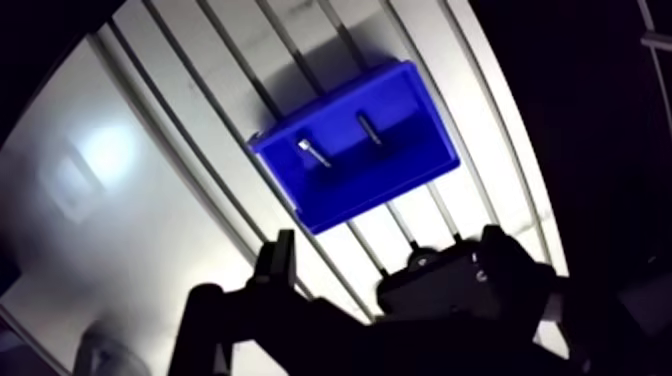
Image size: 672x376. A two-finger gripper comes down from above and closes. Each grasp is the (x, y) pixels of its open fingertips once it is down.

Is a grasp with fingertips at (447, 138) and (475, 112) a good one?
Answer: No

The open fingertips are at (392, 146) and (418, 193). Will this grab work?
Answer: Yes

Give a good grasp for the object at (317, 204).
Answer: [[325, 71], [350, 118]]

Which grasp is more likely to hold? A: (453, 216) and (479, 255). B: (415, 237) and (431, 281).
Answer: B

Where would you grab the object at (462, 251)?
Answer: [[408, 243], [433, 278]]

